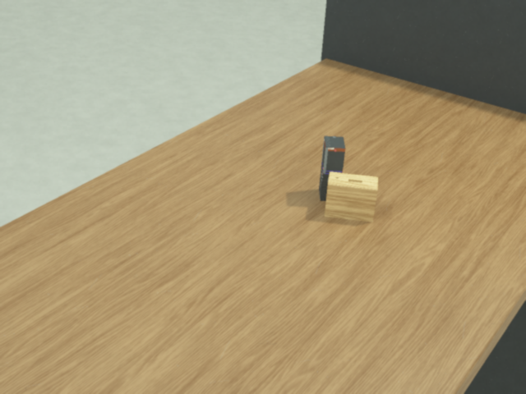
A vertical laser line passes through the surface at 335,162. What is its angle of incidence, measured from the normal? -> Roughly 90 degrees.
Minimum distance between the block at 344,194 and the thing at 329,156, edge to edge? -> Roughly 0.5 centimeters.
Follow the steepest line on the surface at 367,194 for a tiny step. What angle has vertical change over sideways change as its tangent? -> Roughly 90 degrees.
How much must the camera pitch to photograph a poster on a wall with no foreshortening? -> Roughly 30 degrees.
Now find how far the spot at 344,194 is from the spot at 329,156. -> Roughly 5.9 centimeters.
